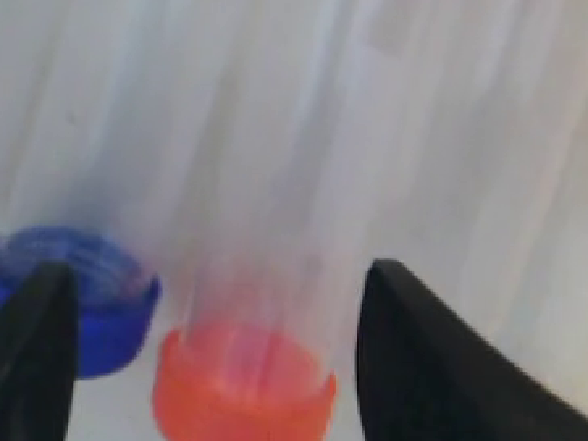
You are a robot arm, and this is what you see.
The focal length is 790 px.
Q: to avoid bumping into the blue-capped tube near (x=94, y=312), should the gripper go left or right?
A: right
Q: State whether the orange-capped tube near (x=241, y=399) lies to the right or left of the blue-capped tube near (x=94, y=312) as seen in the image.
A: right
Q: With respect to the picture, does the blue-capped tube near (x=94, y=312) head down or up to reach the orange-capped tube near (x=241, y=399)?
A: down
